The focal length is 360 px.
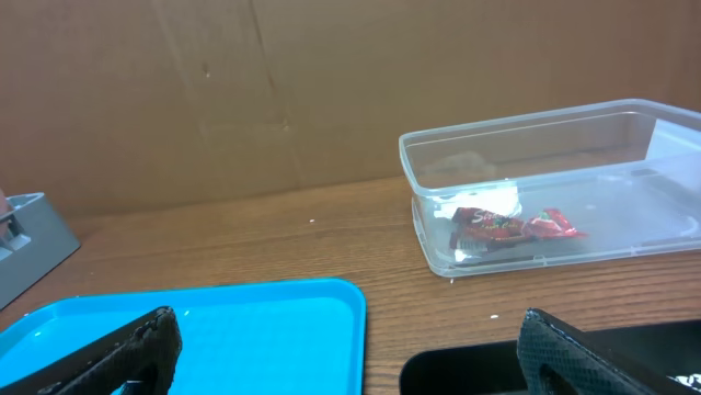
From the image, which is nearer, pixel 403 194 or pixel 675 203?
pixel 675 203

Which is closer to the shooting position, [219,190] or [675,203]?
[675,203]

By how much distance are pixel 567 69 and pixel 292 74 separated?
424 millimetres

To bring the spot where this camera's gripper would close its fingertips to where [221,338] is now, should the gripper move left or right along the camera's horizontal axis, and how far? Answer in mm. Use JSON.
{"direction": "left", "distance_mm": 125}

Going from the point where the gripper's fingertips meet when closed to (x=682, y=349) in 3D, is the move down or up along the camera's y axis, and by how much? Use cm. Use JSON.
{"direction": "down", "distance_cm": 6.8}

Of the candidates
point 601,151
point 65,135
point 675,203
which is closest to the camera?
point 675,203

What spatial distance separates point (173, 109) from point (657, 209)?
0.672 meters

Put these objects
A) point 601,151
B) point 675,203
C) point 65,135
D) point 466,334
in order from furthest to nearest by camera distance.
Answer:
point 65,135
point 601,151
point 675,203
point 466,334

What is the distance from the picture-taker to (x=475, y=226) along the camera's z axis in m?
0.349

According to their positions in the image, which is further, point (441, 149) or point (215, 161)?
point (215, 161)

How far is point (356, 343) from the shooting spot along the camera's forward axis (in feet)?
1.010

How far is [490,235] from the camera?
1.156ft

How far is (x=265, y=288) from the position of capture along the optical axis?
0.392 m

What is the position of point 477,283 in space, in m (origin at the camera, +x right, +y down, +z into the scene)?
(0.132, 0.089, 0.361)

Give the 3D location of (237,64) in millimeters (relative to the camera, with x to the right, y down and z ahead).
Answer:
(-175, -209, 562)

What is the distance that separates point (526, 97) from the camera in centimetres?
56.0

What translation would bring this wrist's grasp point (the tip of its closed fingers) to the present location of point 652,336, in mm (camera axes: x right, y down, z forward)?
(203, 59, 140)

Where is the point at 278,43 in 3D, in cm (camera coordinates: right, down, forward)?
(-10.6, -23.4, 54.4)

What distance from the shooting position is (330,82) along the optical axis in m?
0.568

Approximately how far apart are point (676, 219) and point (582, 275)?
110 millimetres

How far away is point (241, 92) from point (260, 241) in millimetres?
250

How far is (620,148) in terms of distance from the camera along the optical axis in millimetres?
473

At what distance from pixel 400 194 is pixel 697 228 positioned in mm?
344

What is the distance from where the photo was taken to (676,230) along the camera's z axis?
1.155 ft

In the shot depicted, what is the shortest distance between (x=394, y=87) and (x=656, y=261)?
1.298 ft

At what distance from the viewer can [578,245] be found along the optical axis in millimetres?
359

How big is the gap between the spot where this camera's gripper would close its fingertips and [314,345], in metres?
0.252
